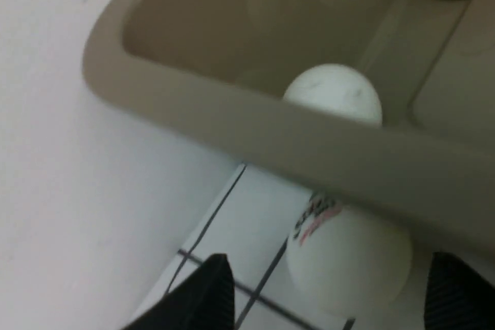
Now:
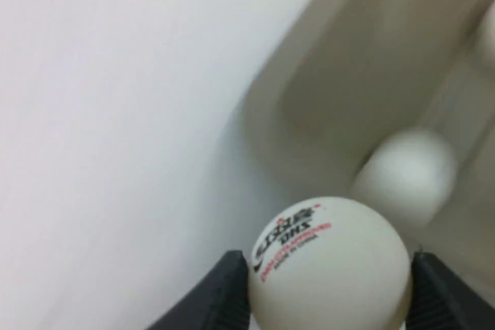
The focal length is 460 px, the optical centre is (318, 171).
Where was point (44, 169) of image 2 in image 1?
out of view
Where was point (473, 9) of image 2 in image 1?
out of view
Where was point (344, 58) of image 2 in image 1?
out of view
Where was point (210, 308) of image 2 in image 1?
on the gripper
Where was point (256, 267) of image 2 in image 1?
on the gripper
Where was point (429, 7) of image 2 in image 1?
out of view
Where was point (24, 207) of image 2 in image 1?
out of view
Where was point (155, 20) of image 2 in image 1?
out of view
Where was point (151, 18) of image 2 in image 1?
out of view
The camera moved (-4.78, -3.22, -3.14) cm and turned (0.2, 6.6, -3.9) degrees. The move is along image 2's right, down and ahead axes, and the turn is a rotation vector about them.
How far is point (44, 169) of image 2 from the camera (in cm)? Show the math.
Same point in image 1: out of view, so can't triangulate
Depth ≈ 21.7 cm
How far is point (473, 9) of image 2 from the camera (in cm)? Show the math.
Same point in image 1: out of view, so can't triangulate
Depth ≈ 26.7 cm
